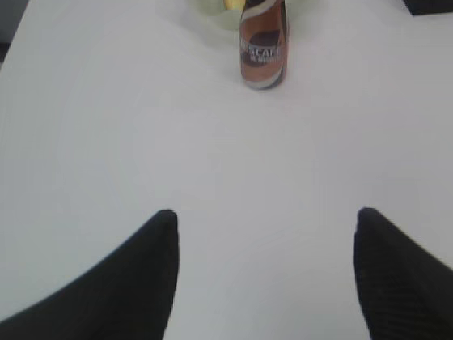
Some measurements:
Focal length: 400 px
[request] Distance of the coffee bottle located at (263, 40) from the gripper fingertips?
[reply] I estimate 0.331 m.
